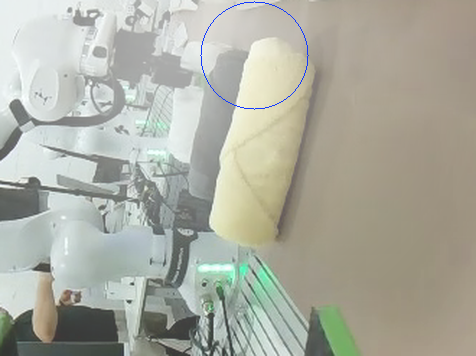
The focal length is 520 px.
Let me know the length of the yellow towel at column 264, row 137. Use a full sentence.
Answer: The true length of the yellow towel at column 264, row 137, not its pixel size, is 22.9 cm.
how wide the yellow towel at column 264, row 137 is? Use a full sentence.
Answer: Measured across, the yellow towel at column 264, row 137 comes to 8.1 cm.
